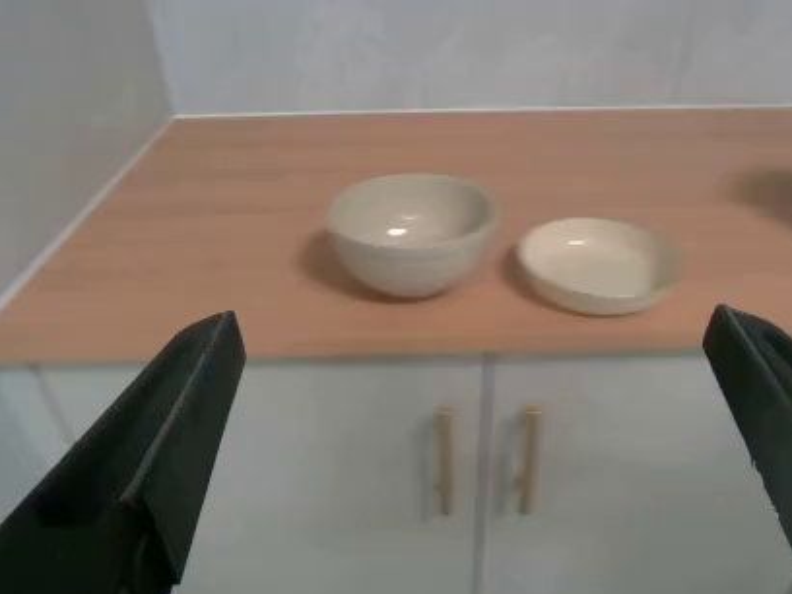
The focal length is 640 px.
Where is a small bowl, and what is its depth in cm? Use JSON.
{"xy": [414, 222], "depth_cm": 57.5}
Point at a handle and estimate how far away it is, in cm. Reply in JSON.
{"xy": [525, 484], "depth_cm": 60.7}
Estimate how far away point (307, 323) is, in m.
0.498
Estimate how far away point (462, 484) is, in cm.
62.1
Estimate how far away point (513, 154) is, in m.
0.813
